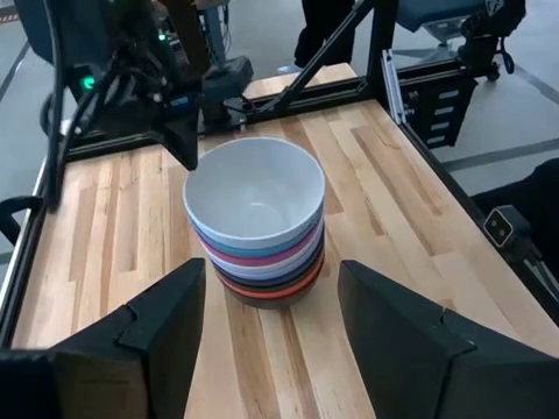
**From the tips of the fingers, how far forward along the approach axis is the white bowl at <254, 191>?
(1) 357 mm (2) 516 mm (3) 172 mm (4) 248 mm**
1

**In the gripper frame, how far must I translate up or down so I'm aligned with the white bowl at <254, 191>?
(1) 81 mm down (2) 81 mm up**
1

